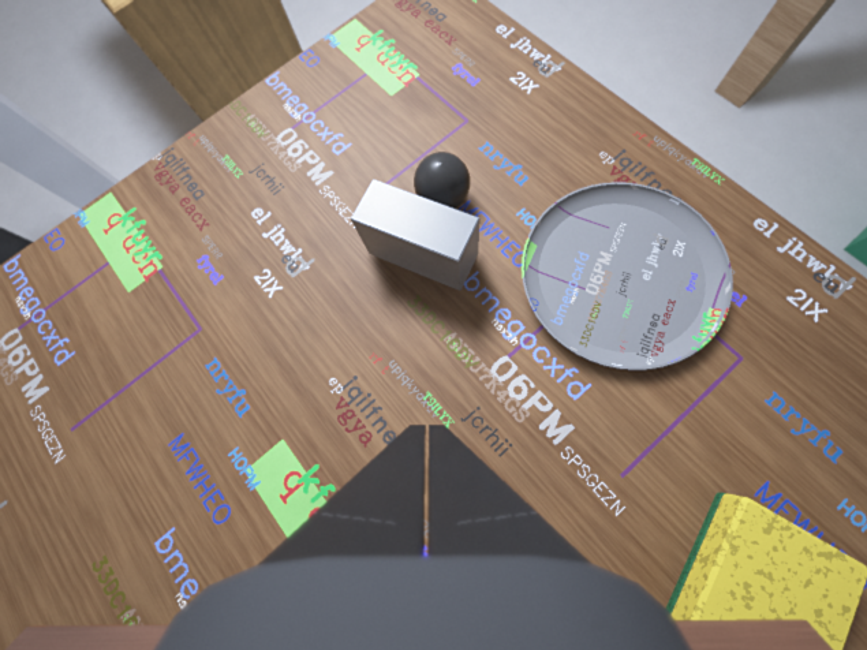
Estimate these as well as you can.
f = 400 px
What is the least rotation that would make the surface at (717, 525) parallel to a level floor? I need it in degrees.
89
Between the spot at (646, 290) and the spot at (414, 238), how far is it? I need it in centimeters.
16
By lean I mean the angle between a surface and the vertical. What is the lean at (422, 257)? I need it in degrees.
0
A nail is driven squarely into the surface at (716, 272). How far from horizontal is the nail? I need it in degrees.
61
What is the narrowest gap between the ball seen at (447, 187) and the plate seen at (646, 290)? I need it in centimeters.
5
